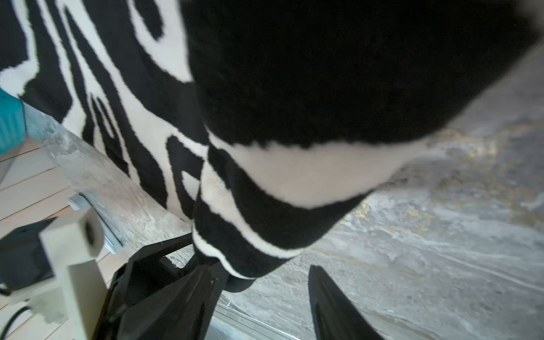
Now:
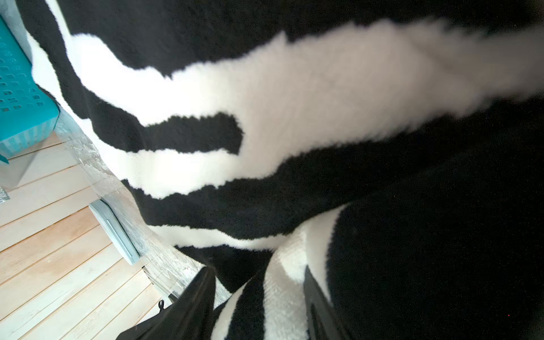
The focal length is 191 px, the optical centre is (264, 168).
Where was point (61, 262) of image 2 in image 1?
hidden
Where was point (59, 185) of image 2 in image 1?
[38, 187]
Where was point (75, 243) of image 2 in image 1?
hidden
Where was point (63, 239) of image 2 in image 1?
hidden
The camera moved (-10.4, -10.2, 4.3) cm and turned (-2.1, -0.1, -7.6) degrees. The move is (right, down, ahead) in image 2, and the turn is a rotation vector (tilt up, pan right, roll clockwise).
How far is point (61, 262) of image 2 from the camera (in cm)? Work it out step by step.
Match in image 1: hidden, so can't triangulate
Depth by eye: about 52.6 cm
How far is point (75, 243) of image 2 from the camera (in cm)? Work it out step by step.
Match in image 1: hidden, so can't triangulate
Depth by eye: about 54.7 cm
